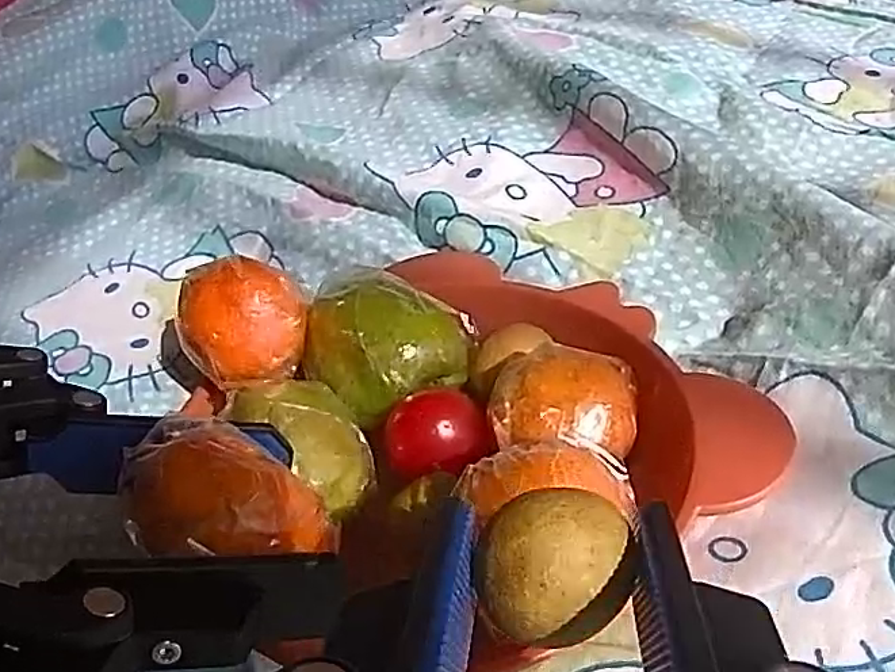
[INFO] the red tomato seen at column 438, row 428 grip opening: 0.028 m.
